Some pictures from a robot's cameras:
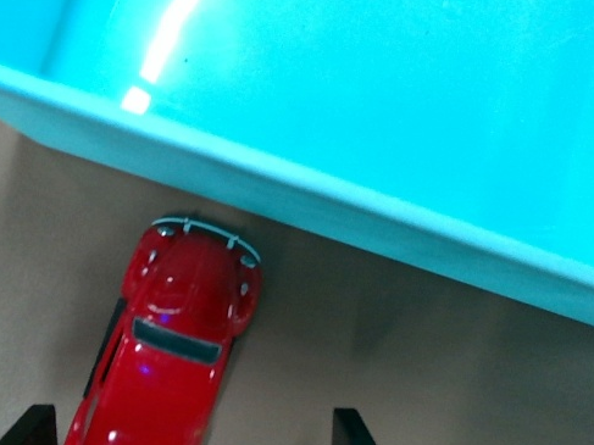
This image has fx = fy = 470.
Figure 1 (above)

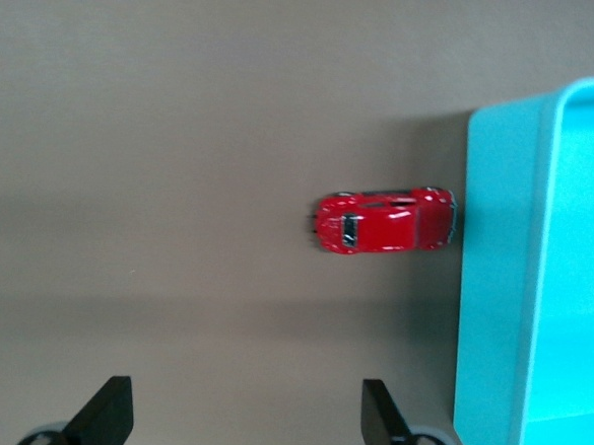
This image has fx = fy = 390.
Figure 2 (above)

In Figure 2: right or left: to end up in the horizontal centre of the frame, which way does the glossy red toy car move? left
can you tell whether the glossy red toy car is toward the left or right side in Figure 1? left
